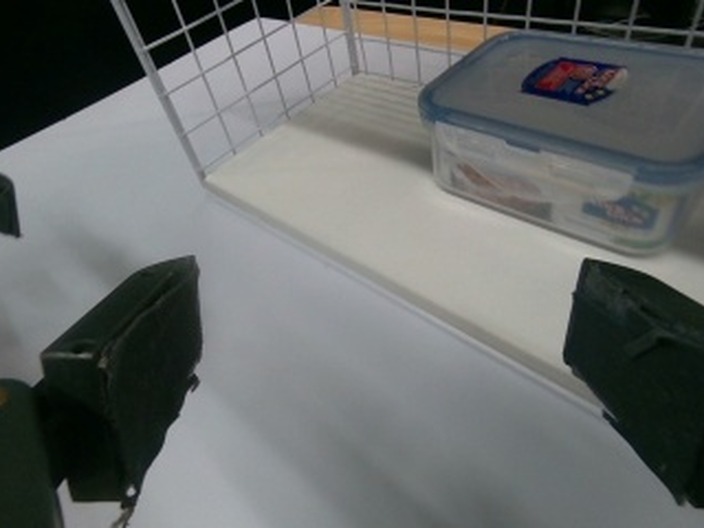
Need depth of pixel (190, 467) from the camera. No need to be exact. Don't use digits.
Nineteen centimetres
Give the depth of pixel (106, 218) relative to the camera. No need to be exact. Don't use digits.
Thirty-two centimetres
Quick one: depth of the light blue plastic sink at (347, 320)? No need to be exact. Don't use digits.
Not found
Is there a blue-rimmed lid in this image? Answer yes or no.
Yes
